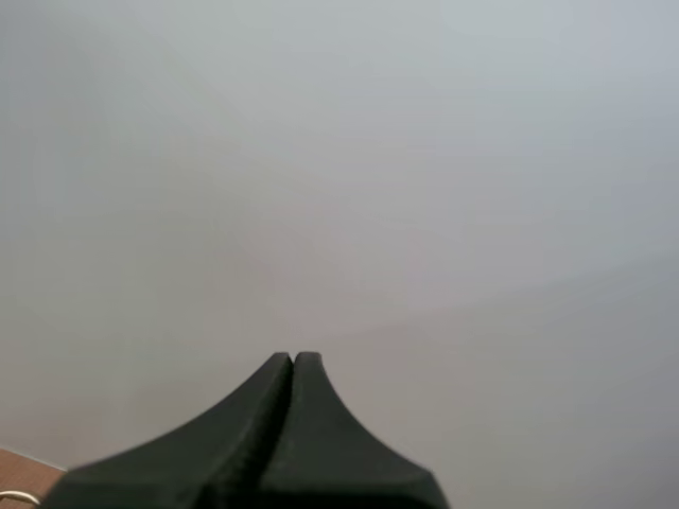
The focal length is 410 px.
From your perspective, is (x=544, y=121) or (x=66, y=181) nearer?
(x=544, y=121)

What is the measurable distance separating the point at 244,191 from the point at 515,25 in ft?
0.781

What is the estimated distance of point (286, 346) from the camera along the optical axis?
392mm

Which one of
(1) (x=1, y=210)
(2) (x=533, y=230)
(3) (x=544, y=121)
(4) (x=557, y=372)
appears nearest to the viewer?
(3) (x=544, y=121)

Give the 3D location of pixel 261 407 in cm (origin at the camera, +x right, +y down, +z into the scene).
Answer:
(-1.6, 2.9, 8.0)

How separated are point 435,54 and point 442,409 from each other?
0.310 m

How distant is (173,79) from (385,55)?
16.9 centimetres

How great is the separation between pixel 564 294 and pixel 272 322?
0.842 feet

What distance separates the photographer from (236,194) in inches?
13.75

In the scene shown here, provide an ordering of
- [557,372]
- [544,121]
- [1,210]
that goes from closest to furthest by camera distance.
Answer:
[544,121] < [557,372] < [1,210]

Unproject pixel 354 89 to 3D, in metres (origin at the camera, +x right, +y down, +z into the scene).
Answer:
(0.010, -0.129, 0.311)

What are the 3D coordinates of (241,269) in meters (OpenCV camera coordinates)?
(-0.091, 0.010, 0.372)

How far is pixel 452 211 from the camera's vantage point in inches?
12.97

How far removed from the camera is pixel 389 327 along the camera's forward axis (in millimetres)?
370

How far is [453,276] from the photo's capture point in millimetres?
347

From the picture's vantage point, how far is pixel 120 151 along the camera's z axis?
0.352 meters

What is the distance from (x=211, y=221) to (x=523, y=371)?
0.309 meters

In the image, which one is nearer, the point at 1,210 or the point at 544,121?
the point at 544,121

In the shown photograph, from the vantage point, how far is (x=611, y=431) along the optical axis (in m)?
0.377

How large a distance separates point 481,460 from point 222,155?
1.241 feet

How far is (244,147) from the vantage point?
1.101 feet

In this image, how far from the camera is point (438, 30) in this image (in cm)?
29.3

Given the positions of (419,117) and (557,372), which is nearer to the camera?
(419,117)
